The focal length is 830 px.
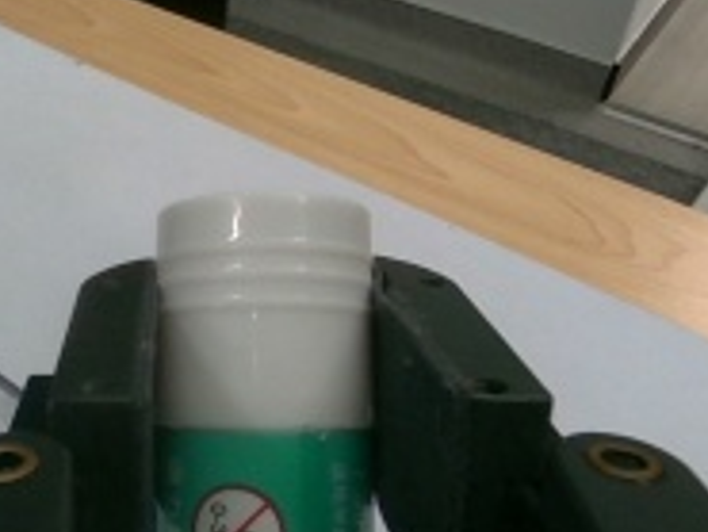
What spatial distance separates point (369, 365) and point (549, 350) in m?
0.207

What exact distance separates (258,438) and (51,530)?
29 mm

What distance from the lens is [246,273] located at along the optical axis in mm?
89

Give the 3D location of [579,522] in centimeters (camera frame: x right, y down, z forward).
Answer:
(1.7, 2.0, 6.7)

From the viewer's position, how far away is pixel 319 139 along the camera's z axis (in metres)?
0.400

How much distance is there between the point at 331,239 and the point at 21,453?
41mm

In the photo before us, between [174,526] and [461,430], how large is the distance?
0.104 ft

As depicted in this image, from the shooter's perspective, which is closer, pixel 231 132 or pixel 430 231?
pixel 430 231

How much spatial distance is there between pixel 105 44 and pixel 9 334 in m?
0.237

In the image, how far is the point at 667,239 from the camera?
1.222 feet

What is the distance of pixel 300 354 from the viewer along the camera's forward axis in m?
0.088

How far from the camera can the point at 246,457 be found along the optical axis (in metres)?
0.083

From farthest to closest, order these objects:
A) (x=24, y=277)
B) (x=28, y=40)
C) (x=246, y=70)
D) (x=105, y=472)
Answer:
(x=246, y=70)
(x=28, y=40)
(x=24, y=277)
(x=105, y=472)

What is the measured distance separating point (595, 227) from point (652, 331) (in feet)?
0.258

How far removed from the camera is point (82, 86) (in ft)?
1.242

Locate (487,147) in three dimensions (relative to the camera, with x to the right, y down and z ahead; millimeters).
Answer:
(60, -55, 409)

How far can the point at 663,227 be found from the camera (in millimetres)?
378

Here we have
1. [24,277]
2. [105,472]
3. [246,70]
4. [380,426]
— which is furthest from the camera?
[246,70]

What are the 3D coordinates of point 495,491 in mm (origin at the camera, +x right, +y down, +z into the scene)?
(12, 19, 75)

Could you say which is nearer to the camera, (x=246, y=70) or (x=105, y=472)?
(x=105, y=472)

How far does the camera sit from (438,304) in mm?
92

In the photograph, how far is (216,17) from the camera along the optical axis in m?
1.309

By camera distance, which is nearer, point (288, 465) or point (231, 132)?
point (288, 465)
